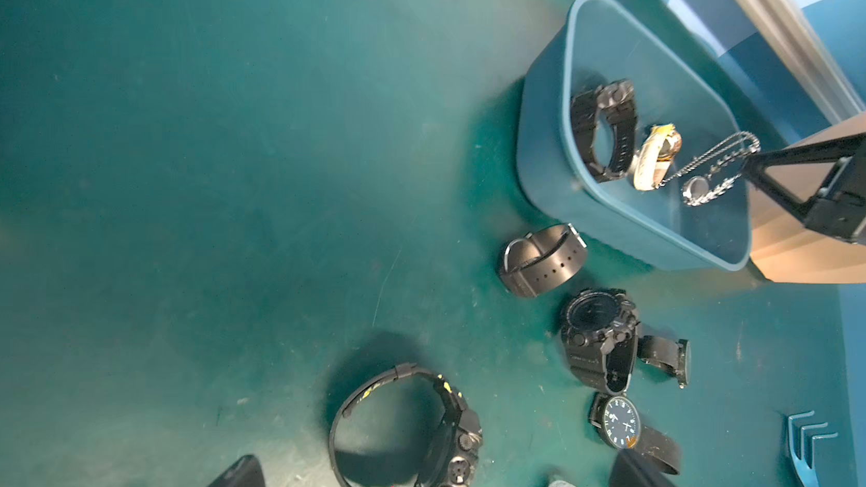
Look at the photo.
> left or right for the black watch at (614, 415)
right
> Tell me how much farther the gripper must advance to line up with the black watch at (614, 415). I need it in cm.
12.9
